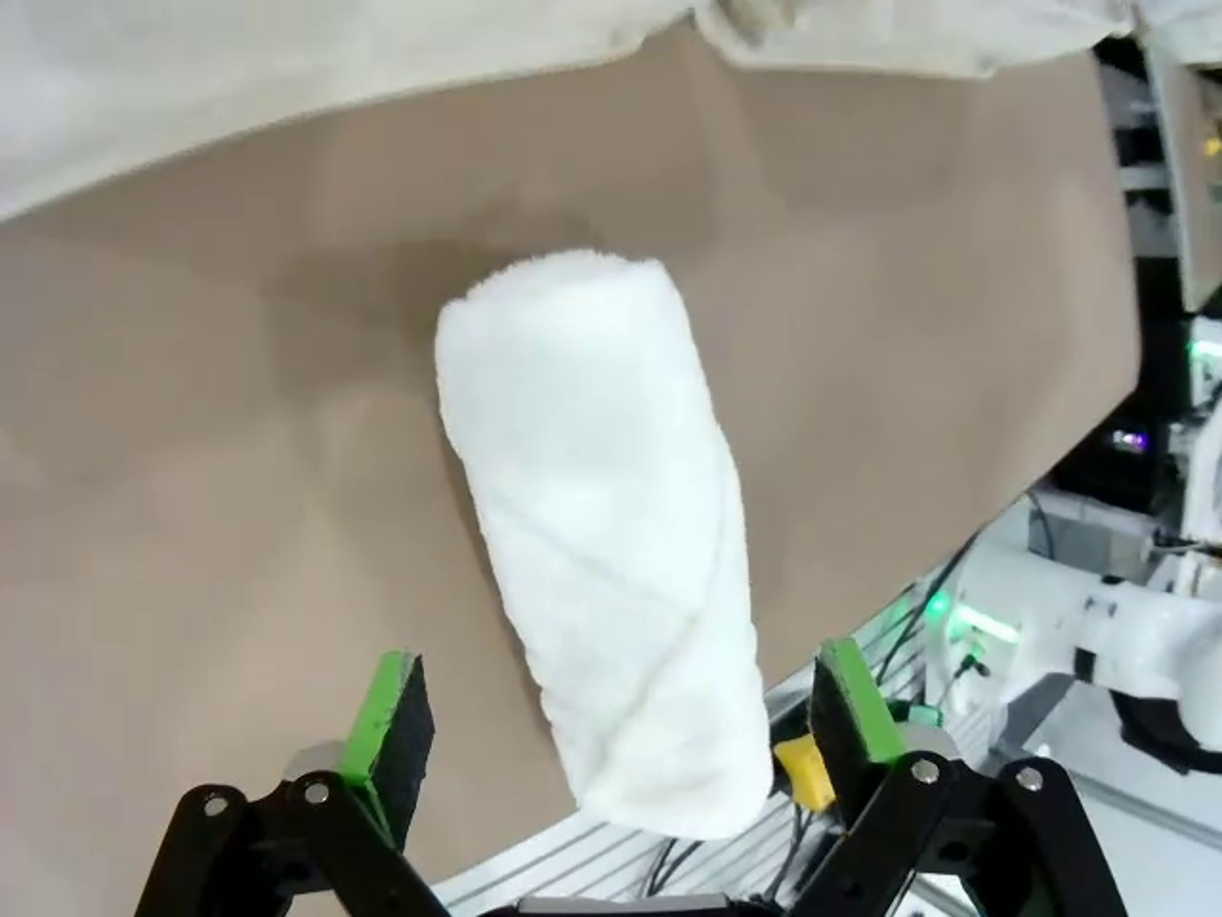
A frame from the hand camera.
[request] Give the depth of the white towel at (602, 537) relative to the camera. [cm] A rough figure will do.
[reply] Roughly 20cm.
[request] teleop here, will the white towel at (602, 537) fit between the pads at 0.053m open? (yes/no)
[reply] no
